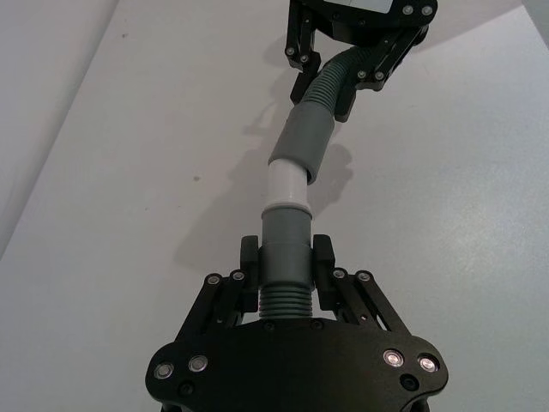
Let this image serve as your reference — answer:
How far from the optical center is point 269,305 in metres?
0.15

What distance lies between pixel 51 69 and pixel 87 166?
0.20 meters

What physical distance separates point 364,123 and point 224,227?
0.563 feet

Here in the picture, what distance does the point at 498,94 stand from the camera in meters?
0.32

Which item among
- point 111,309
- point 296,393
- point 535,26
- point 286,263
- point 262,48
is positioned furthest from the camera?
point 262,48

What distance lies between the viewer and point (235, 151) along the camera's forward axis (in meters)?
0.35

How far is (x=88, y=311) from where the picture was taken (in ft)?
0.86

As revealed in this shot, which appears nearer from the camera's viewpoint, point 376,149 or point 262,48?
point 376,149

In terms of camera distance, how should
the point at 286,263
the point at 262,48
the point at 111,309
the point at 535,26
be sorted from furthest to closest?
the point at 262,48 → the point at 535,26 → the point at 111,309 → the point at 286,263

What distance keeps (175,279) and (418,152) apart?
0.803ft

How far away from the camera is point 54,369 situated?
9.38 inches

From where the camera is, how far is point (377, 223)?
0.956ft

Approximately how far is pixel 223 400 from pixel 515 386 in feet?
0.77

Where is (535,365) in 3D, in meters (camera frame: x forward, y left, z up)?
(0.235, -0.182, -0.115)

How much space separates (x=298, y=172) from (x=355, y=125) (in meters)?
0.19

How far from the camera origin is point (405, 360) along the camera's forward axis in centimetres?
10.0

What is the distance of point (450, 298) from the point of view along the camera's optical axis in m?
0.26

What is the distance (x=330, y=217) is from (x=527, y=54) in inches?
10.02

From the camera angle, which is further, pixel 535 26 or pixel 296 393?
pixel 535 26

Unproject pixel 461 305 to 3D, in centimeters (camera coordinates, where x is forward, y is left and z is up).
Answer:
(25.7, -14.2, -8.1)

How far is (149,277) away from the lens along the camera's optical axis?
0.896 ft

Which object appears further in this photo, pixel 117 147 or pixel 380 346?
pixel 117 147

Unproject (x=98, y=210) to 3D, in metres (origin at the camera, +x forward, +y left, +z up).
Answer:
(0.317, 0.168, -0.009)
